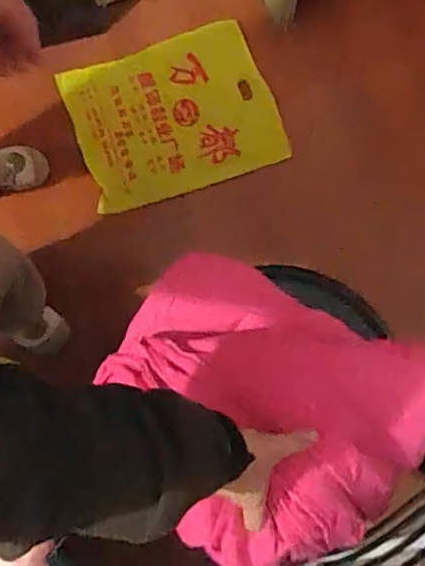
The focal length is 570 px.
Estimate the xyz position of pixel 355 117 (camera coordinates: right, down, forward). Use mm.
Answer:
(433, -506, 1709)

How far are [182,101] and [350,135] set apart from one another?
0.625 metres

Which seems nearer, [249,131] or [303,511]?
[303,511]

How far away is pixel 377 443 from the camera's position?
2.186 ft

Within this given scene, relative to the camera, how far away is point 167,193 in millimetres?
1269

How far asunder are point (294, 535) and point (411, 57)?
148.5 centimetres

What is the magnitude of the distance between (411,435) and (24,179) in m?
0.941

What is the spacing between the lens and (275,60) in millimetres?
1745

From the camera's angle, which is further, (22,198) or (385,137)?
(385,137)

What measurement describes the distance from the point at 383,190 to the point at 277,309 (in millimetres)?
1004

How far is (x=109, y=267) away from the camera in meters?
1.504

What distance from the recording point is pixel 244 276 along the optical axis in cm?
83.7

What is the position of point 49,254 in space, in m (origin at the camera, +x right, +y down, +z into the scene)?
(-0.433, -0.079, 1.490)

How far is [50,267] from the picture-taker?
58.12 inches

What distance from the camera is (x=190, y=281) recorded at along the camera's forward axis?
839 mm

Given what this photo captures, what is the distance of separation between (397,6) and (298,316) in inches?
50.23

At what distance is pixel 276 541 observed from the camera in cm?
61.2

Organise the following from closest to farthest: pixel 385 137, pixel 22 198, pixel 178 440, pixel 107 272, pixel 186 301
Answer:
pixel 178 440, pixel 186 301, pixel 22 198, pixel 107 272, pixel 385 137

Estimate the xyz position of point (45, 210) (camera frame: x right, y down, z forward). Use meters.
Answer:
(-0.384, -0.170, 1.279)

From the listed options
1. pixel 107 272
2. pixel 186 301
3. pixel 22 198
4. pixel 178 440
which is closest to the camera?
pixel 178 440

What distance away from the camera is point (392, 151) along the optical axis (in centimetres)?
168.2

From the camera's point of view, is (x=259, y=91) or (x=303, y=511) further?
(x=259, y=91)

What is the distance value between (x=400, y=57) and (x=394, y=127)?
0.213 meters
